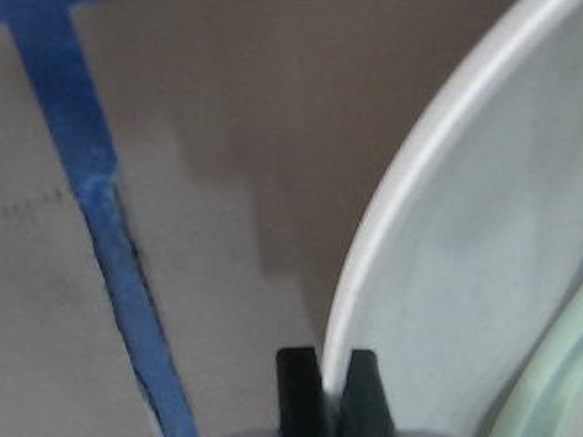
**Give me the depth of pixel 315,384.**
It's roughly 5.4 in from the lens.

**Find the real distance, not the image one, between pixel 315,384 and pixel 464,176.**
Roughly 1.7 in.

**As seen in the photo, which lies farther from the camera: pixel 36,116 or pixel 68,285?**
It would be pixel 68,285.

